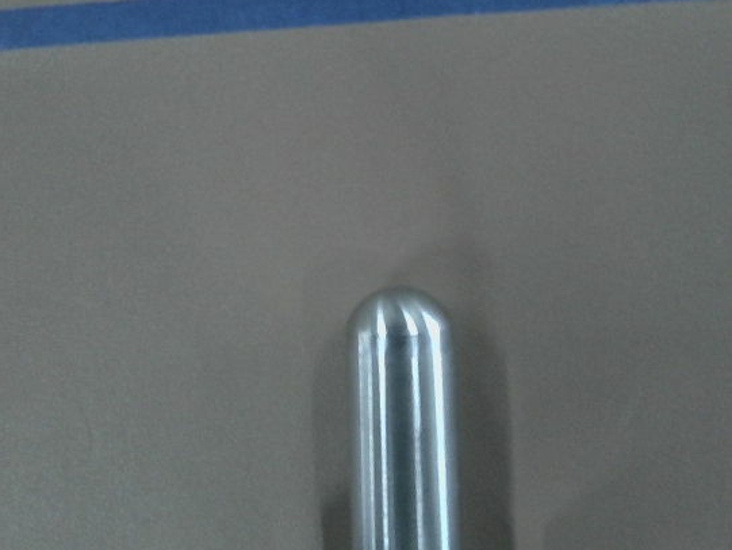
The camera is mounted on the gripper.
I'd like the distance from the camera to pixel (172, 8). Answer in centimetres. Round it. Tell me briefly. About 15cm from the camera.
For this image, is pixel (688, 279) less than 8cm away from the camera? No
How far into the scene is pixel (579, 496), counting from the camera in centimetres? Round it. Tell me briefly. Around 16cm.
